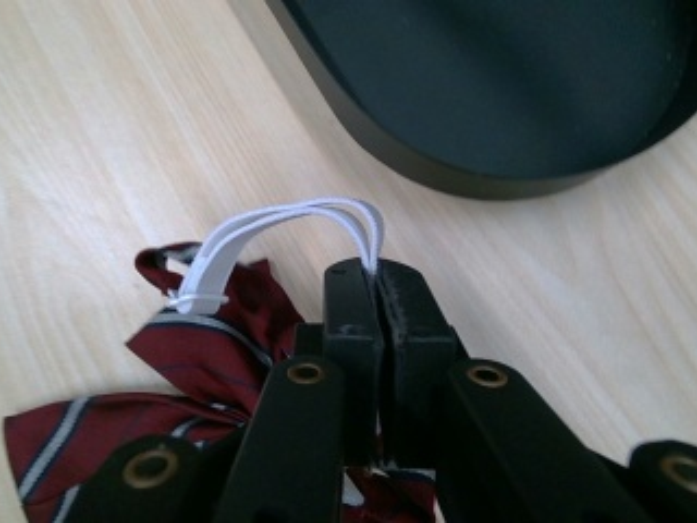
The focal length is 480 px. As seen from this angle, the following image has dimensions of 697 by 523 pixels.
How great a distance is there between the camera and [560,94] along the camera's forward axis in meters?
0.19

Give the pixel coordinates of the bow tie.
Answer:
(188, 360)

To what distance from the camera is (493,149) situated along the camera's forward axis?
0.609 ft

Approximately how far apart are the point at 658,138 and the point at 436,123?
0.08 m

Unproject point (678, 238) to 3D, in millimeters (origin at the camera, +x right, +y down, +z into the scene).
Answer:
(125, -9, 186)

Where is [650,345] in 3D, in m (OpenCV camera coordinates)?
(0.111, 0.031, 0.180)

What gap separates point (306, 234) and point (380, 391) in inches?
4.11

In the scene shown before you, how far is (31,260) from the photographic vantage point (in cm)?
17.7

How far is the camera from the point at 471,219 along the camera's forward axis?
7.25 inches

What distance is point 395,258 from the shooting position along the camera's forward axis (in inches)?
7.13

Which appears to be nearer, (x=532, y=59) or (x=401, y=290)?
(x=401, y=290)

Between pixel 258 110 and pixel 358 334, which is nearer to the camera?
pixel 358 334

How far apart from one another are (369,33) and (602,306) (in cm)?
13.9

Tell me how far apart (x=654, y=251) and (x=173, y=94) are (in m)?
0.20

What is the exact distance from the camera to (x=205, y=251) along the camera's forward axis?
0.500ft

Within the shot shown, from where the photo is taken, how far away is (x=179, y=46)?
0.621 feet

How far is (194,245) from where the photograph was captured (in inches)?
6.92
